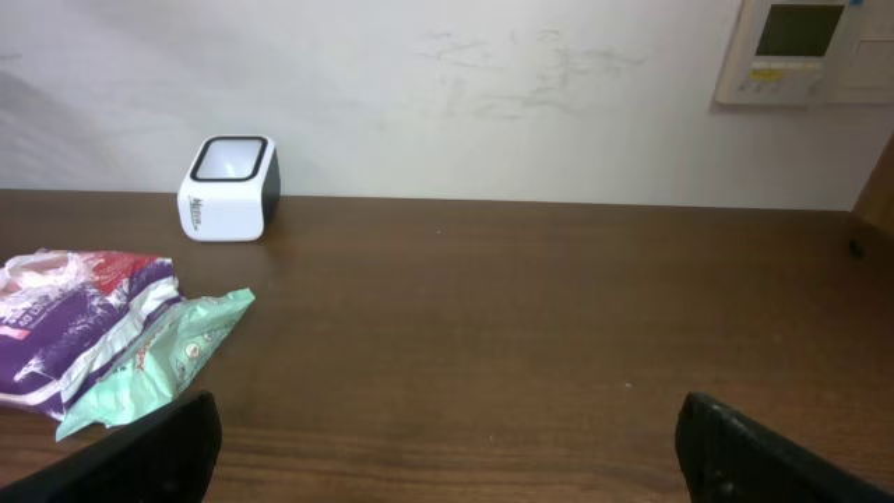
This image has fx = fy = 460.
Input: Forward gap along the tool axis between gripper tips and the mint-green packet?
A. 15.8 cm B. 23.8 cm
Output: A
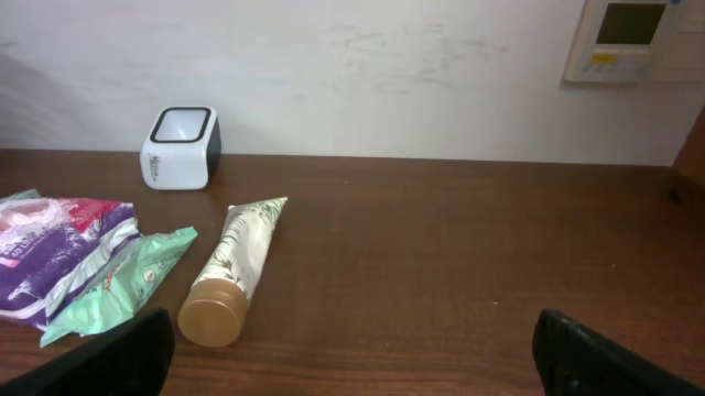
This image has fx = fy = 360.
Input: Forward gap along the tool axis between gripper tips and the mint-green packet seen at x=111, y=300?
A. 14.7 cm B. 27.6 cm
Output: A
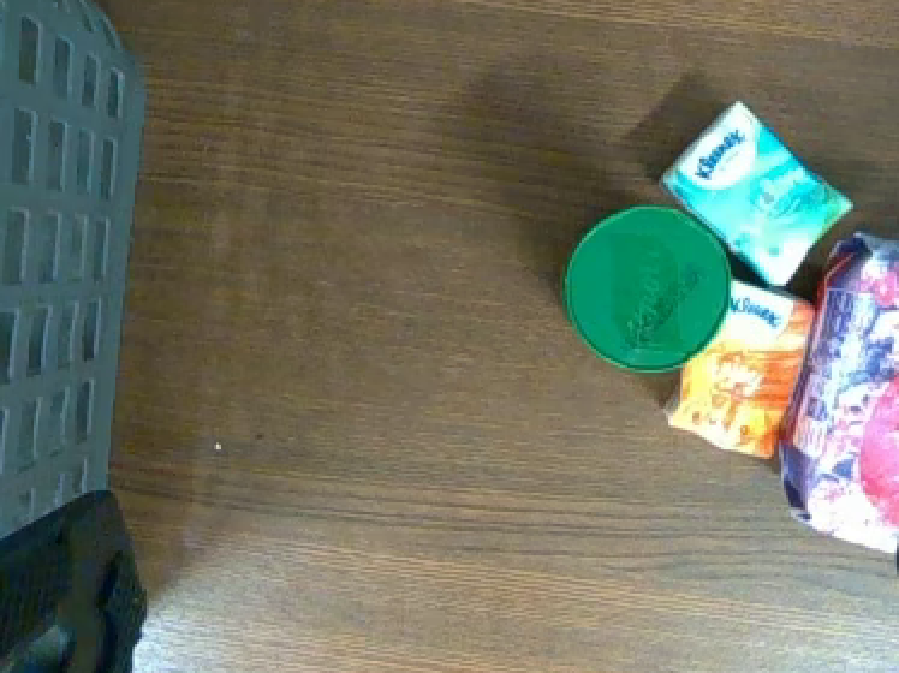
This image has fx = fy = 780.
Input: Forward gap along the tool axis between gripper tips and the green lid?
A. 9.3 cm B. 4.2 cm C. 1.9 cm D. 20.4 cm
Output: D
